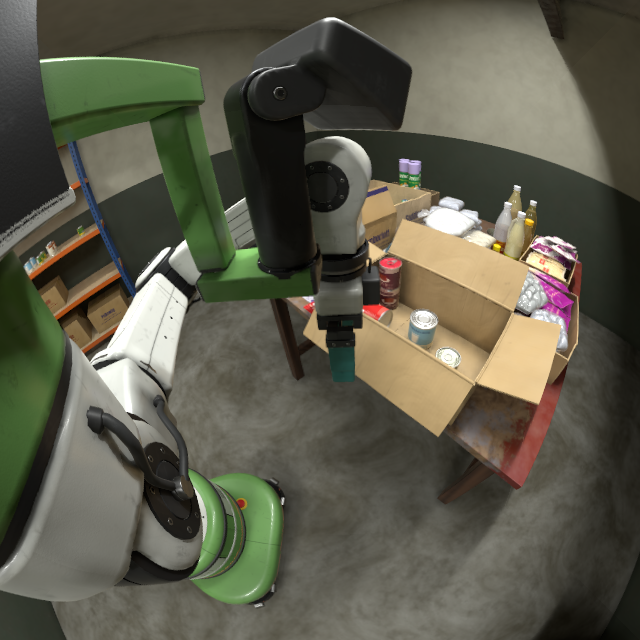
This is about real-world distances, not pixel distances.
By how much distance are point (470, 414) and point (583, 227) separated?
204.9 cm

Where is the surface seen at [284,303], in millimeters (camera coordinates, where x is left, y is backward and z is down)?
(155, -1192, -72)

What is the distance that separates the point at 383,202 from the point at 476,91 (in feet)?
5.685

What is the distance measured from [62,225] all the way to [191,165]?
269.9 centimetres

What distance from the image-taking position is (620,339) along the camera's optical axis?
1.307m

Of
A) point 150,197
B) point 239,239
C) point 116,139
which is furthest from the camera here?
point 150,197

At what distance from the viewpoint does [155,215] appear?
85.72 inches

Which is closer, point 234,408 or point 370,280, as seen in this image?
point 370,280

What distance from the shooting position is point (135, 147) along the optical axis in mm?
1711

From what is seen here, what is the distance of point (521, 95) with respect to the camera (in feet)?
3.680

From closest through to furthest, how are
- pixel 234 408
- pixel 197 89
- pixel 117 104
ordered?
pixel 117 104 < pixel 197 89 < pixel 234 408

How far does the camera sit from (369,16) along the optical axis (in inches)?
55.23

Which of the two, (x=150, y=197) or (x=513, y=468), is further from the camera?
(x=150, y=197)

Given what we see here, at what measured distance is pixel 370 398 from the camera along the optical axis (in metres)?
1.401

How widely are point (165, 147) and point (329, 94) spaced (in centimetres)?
11.3

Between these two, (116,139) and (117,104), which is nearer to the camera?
(117,104)

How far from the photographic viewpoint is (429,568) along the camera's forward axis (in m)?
0.722

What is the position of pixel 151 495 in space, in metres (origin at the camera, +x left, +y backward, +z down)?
(0.087, -0.102, 0.090)

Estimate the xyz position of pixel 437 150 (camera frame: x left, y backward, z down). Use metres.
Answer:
(-1.054, -1.975, -1.520)

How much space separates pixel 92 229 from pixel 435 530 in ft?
9.588

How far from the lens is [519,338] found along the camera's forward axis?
0.460m

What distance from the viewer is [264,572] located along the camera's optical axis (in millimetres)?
623

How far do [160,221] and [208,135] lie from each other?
977 mm
